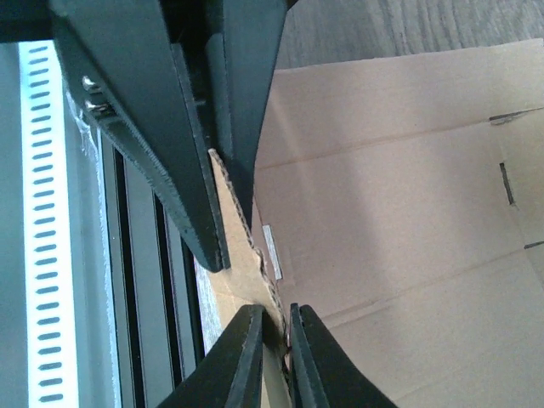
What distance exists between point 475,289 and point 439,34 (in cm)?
19.7

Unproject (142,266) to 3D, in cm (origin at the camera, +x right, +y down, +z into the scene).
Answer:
(-9.8, 4.8, 25.2)

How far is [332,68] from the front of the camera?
0.825ft

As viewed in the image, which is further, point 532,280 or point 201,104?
point 532,280

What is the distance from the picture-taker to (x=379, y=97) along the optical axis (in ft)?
0.829

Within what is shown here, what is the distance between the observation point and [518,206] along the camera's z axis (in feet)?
0.767

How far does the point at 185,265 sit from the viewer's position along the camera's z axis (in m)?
0.250

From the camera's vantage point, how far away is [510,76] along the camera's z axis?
0.820 feet

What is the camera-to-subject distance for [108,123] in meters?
0.106

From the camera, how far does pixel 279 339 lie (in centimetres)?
8.8

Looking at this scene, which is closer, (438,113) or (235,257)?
(235,257)

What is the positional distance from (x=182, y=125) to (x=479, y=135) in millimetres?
244

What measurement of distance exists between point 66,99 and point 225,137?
26.1 cm

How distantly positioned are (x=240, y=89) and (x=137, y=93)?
2.5cm

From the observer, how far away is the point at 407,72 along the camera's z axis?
0.835 ft

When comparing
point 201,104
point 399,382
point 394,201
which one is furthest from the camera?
point 394,201

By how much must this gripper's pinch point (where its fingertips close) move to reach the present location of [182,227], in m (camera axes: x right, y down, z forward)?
(-0.028, -0.027, 0.006)

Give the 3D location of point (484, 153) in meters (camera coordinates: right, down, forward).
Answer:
(0.157, -0.037, 0.242)

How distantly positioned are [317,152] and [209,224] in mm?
154

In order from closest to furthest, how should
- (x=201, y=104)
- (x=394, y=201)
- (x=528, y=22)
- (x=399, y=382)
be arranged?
(x=201, y=104) < (x=399, y=382) < (x=394, y=201) < (x=528, y=22)

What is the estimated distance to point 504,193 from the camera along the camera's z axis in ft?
0.774

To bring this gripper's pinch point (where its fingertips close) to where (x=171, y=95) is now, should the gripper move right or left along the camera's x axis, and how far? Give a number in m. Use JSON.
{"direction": "left", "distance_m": 0.024}

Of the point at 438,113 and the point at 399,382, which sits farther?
the point at 438,113

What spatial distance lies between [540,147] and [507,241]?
0.075 meters

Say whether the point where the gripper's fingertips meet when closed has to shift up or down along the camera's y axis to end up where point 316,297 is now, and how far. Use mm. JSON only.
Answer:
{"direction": "down", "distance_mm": 24}

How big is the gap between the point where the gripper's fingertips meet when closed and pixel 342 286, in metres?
0.130

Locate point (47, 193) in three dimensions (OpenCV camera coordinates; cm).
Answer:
(-18.2, -0.9, 26.8)
